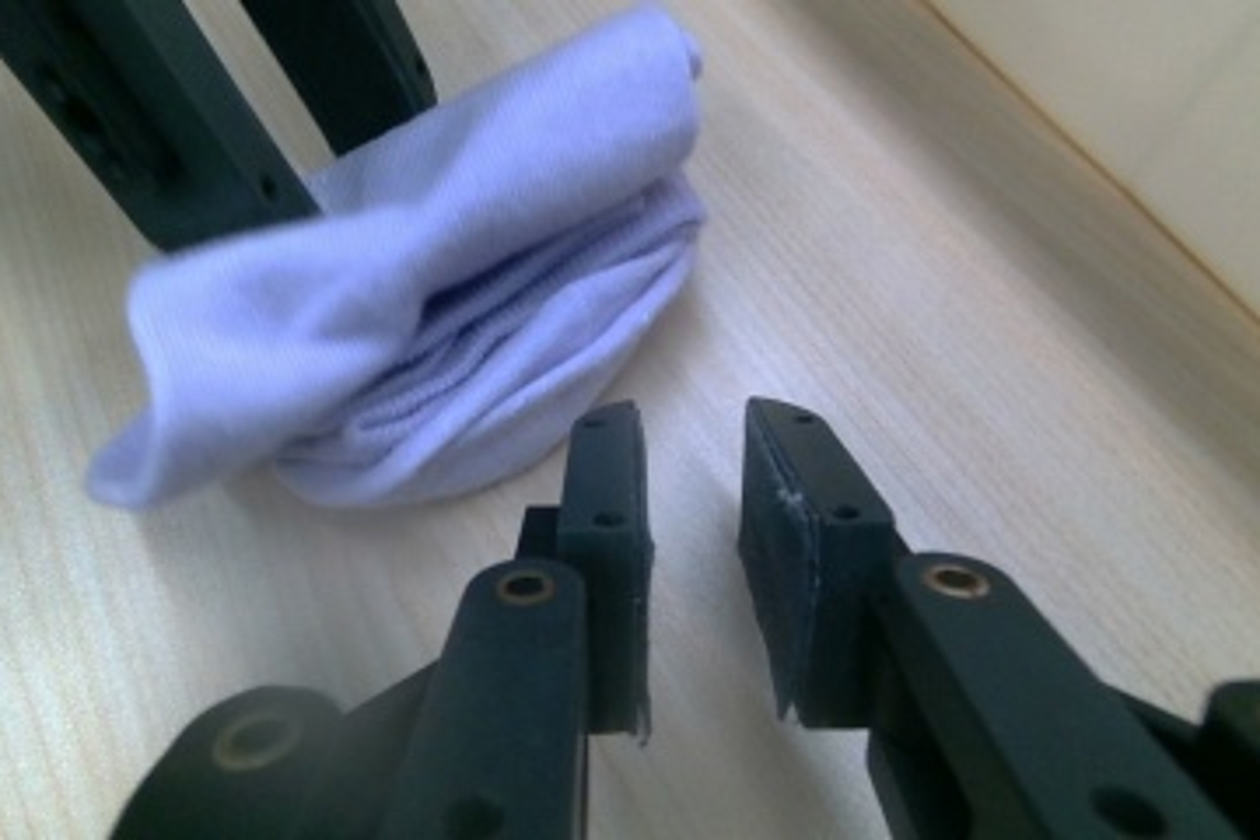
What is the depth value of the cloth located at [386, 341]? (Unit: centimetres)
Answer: 10.4 cm
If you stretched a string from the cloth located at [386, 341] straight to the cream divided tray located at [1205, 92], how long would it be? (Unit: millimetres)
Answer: 126 mm
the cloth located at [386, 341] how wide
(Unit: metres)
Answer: 0.056 m
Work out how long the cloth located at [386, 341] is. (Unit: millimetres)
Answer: 99 mm
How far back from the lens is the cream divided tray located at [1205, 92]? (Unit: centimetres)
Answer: 11.3 cm
